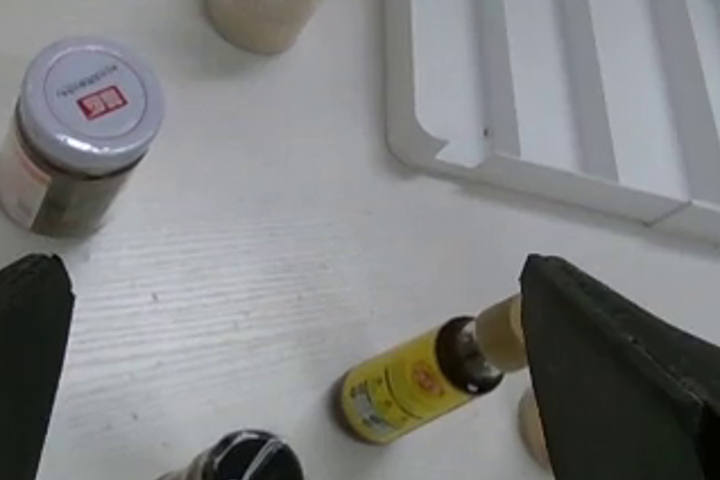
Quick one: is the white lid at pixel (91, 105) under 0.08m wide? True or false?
true

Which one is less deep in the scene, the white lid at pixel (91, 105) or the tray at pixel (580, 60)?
the white lid

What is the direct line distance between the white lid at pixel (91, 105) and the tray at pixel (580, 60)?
41.5cm

